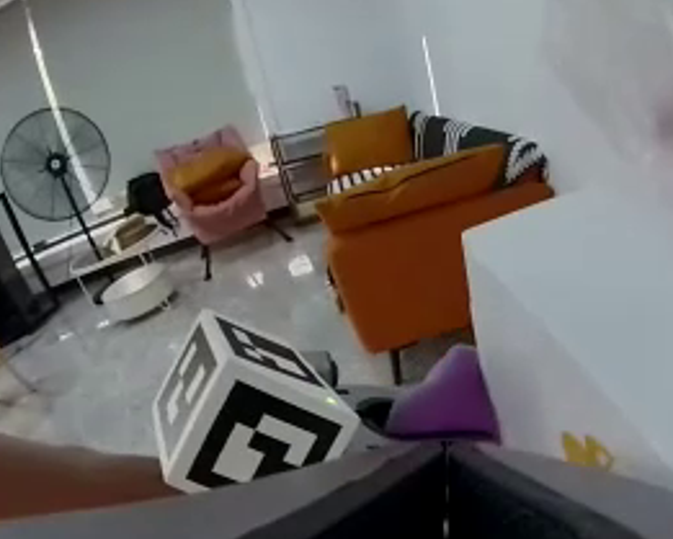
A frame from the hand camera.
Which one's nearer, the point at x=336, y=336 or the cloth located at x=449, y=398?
The cloth located at x=449, y=398.
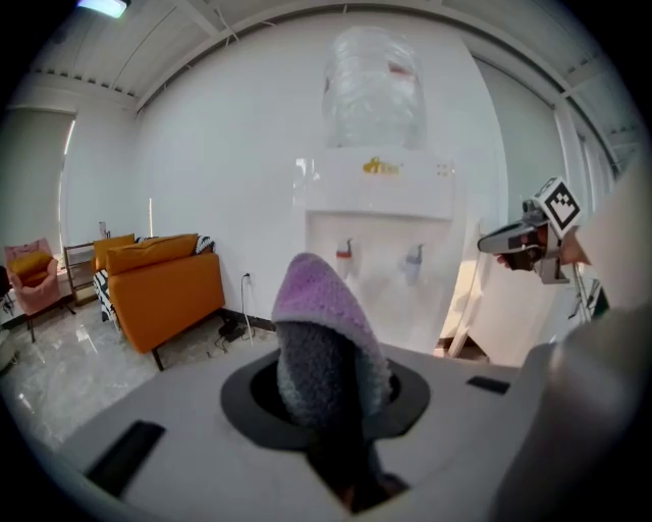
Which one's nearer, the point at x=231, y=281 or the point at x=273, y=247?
The point at x=273, y=247.
